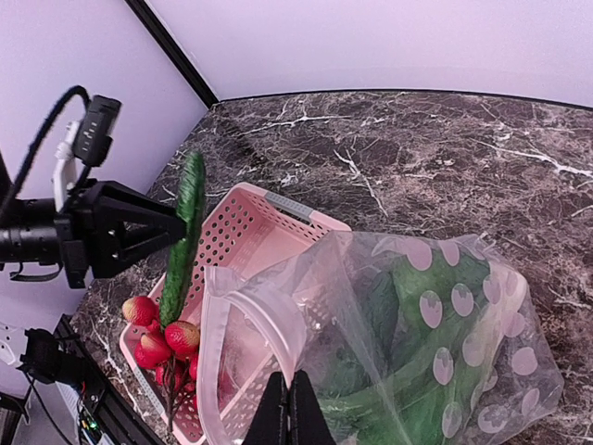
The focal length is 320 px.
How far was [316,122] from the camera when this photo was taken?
590mm

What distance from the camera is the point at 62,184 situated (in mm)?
201

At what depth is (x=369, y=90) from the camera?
0.603 m

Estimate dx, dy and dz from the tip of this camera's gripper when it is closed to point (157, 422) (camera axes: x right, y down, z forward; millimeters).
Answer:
(-192, 240, 283)

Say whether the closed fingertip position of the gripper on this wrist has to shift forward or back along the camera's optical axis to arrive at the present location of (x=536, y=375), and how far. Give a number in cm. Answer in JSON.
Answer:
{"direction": "forward", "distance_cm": 11.4}

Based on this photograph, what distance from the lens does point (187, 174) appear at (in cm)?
25.5

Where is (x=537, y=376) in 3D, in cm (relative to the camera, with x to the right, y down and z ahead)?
(23.2, 14.2, 20.6)

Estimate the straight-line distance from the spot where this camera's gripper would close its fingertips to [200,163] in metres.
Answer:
0.205

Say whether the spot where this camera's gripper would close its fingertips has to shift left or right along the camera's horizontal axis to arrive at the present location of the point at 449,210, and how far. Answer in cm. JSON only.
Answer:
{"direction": "right", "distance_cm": 20.8}

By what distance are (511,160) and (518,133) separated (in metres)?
0.060

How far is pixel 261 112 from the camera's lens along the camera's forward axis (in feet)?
2.302

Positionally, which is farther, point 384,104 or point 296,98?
point 296,98

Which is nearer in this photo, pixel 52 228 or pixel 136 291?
pixel 52 228

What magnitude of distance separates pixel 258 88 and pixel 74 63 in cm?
46.6

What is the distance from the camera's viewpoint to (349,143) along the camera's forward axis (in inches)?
20.48

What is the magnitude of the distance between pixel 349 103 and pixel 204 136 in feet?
1.226

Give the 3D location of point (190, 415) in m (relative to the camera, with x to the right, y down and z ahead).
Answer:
(-0.115, 0.227, 0.315)

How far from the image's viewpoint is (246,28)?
60.4 cm

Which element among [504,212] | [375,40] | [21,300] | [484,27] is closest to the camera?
[504,212]

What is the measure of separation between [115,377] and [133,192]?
39.1 cm

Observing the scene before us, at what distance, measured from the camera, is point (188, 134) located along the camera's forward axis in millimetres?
863

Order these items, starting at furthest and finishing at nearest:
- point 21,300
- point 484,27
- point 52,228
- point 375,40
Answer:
point 21,300 > point 375,40 > point 484,27 > point 52,228

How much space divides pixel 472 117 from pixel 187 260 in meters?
0.468

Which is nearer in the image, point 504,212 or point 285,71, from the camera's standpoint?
point 504,212

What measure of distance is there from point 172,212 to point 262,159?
13.85 inches

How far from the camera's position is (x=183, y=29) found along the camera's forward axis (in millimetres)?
676

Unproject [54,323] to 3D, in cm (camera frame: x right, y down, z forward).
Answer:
(-58.6, 25.0, 62.0)
